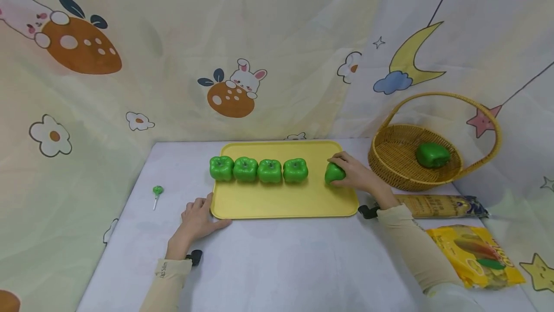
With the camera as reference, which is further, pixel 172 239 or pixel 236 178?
pixel 236 178

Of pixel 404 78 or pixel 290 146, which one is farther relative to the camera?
pixel 290 146

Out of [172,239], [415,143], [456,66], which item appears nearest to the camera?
[172,239]

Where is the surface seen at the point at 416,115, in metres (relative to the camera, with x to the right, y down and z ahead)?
(0.478, -0.150, 0.683)

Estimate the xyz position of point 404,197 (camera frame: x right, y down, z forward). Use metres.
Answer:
(0.366, 0.131, 0.574)

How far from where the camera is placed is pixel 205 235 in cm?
49.3

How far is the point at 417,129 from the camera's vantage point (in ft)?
2.271

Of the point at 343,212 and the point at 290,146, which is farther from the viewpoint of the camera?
the point at 290,146

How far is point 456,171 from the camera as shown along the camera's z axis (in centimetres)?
60.1

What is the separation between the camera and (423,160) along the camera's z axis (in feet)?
2.117

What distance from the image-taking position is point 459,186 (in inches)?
26.75

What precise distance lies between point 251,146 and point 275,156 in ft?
0.349

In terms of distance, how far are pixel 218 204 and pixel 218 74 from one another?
390 millimetres

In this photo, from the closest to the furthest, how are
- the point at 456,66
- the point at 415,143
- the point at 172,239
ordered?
the point at 172,239 → the point at 456,66 → the point at 415,143

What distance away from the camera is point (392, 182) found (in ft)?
2.016

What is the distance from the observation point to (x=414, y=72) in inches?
21.31

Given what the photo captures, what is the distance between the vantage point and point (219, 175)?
0.589 metres

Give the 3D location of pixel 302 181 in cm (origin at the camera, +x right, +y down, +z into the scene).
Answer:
(8.4, 8.9, 63.3)

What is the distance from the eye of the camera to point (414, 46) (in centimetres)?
48.1

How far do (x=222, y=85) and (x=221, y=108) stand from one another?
83 mm

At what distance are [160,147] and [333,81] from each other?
636 millimetres

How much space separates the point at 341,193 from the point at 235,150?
1.271ft

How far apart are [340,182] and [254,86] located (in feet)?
1.174
